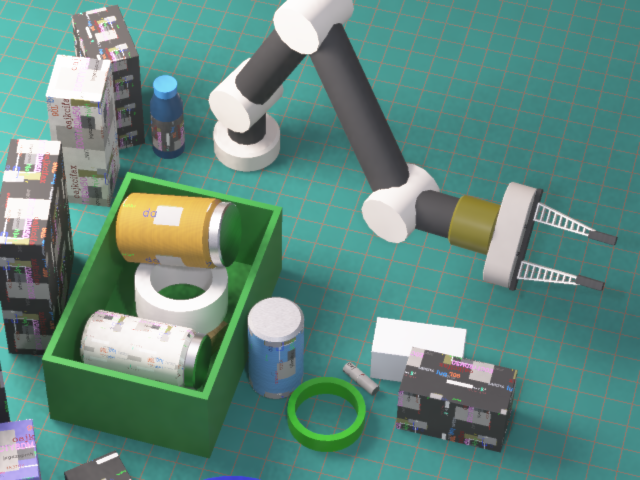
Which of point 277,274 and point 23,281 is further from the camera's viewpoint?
point 277,274

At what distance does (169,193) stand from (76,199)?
0.177 meters

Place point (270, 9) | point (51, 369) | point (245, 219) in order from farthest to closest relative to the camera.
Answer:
point (270, 9) > point (245, 219) > point (51, 369)

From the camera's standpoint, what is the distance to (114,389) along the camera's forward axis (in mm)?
2455

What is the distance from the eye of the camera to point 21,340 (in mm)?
2579

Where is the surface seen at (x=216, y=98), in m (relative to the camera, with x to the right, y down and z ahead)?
(-0.133, -0.181, 2.723)

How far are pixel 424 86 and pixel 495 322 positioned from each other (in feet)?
1.347

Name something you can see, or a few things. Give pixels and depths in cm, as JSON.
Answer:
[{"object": "battery", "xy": [361, 378], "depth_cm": 257.1}, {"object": "can", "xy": [275, 347], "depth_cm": 248.1}]

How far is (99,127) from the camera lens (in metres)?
2.637

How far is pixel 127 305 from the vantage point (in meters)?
2.649

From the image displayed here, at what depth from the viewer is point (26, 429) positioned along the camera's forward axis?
237.8 centimetres

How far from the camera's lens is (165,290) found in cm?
266.5

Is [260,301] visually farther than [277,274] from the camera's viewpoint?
No

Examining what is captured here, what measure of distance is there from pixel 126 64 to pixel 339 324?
42.9 cm

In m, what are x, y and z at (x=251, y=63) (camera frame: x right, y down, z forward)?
(-0.086, -0.221, 2.661)

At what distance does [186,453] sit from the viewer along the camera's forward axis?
8.247 ft

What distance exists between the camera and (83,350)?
2510 mm

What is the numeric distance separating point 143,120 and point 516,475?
0.697m
